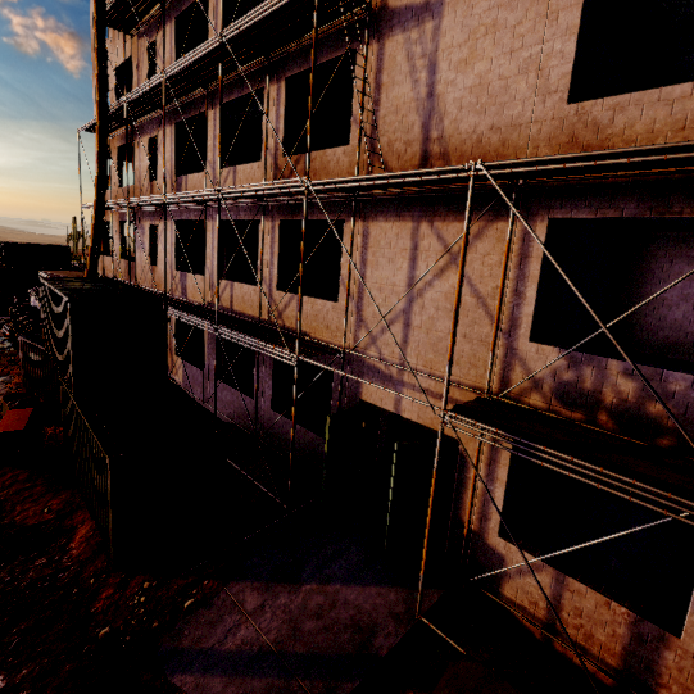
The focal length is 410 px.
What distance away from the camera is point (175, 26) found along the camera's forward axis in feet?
53.3

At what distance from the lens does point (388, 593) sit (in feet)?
27.4

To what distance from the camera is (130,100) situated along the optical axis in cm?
1637

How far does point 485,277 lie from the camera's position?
7.95 metres

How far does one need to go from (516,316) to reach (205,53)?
11232mm

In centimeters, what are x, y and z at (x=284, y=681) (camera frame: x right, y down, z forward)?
(-100, 530, 677)

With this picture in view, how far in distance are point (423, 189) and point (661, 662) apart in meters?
9.02

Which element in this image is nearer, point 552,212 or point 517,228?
point 552,212

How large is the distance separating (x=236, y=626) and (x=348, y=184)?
27.8ft

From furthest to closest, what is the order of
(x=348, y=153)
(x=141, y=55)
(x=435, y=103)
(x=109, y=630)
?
(x=141, y=55) → (x=348, y=153) → (x=435, y=103) → (x=109, y=630)

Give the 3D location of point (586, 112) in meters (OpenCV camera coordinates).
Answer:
(3.84, -3.77, 6.41)

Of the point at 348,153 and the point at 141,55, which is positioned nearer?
the point at 348,153

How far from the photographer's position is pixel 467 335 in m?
8.37

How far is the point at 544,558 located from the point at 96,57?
73.6 feet

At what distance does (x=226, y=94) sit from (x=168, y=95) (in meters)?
3.27

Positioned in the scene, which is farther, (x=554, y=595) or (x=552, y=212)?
(x=554, y=595)

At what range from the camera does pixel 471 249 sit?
318 inches

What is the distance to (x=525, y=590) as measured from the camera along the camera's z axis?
8117mm

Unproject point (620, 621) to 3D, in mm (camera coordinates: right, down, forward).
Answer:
(4509, 4508, 6981)

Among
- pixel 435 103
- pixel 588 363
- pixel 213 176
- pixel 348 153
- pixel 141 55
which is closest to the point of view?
pixel 588 363

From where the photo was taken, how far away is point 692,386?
5923mm

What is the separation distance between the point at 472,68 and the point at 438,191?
7.52 feet

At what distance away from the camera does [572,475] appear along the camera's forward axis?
5565 mm
